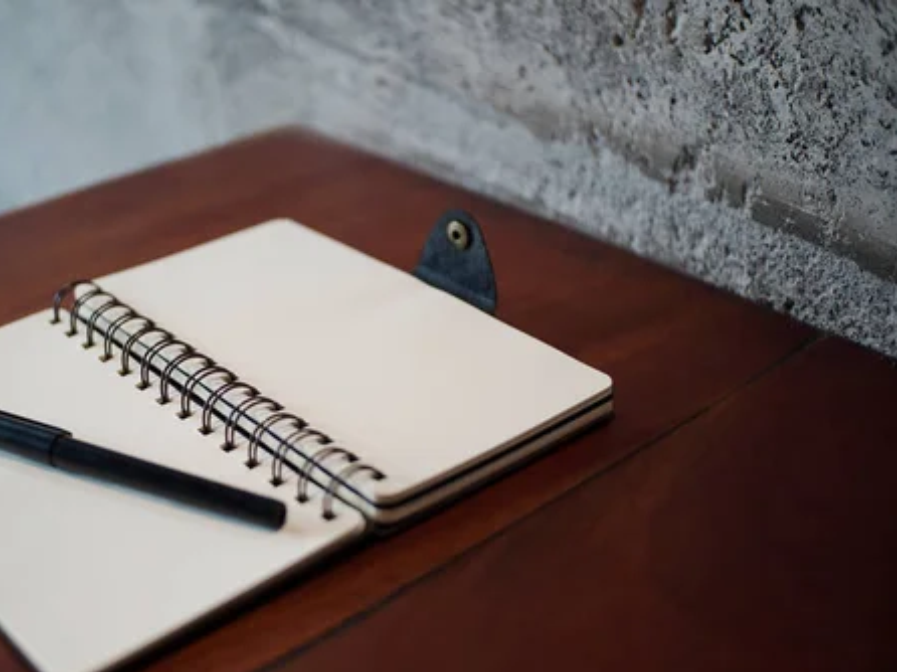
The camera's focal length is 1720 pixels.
the pen barrel at (167, 483)_width: 9 millimeters
larger by longest dimension, the metal spiral coil at (216, 393) vs the white paper page at (363, 349): the white paper page
the pen barrel at (167, 483) length estimate: 79 millimeters
camera-to-black pen at (97, 459) distance: 571 millimeters
